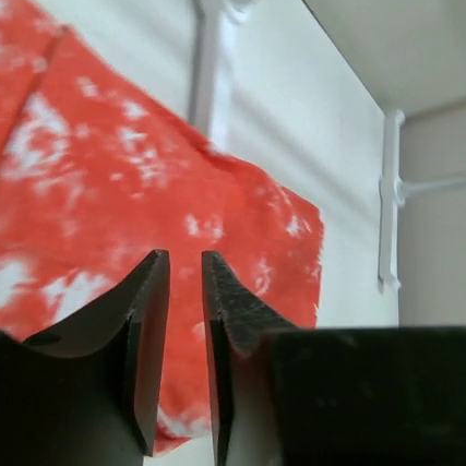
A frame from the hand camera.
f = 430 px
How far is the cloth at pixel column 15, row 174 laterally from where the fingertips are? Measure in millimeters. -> 83 millimetres left
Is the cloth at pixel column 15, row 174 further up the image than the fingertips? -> yes
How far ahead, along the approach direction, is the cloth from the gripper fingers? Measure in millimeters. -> 63 millimetres
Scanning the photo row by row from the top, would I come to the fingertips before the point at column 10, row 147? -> no
